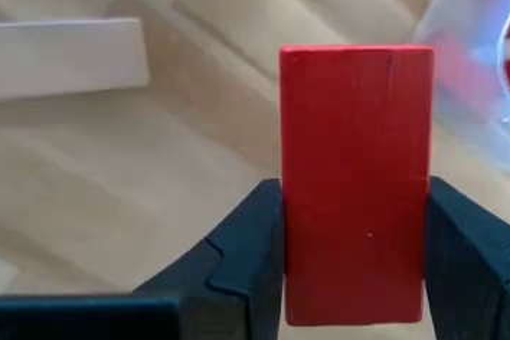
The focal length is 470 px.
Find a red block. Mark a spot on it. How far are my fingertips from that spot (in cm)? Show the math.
Where the fingertips would meet: pixel (348, 199), depth ~ 10.9 cm
Red block: pixel (358, 147), depth ~ 9.3 cm
Forward = object depth - fingertip depth = 9.3 - 10.9 = -1.6 cm
Right of the fingertips ~ 0.0 cm
Down from the fingertips ~ -1.3 cm
Total distance = sqrt(forward**2 + right**2 + down**2) = sqrt((-1.6)**2 + 0.0**2 + (-1.3)**2) = 2.1 cm
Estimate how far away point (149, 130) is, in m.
0.221
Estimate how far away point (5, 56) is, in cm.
19.3
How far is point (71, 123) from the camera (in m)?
0.205
